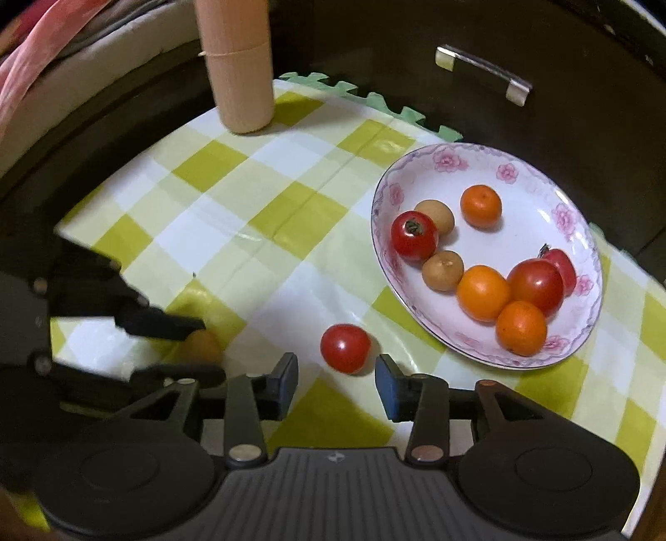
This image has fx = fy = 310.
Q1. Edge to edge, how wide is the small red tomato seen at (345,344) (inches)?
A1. The small red tomato seen at (345,344): about 1.0 inches.

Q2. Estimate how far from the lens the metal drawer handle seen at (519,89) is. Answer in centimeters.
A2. 18.4 centimeters from the camera.

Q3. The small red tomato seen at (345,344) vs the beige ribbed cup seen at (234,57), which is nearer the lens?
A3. The small red tomato, it seems.

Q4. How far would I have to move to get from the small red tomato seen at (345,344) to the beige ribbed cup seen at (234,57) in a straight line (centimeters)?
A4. That's roughly 23.7 centimeters.

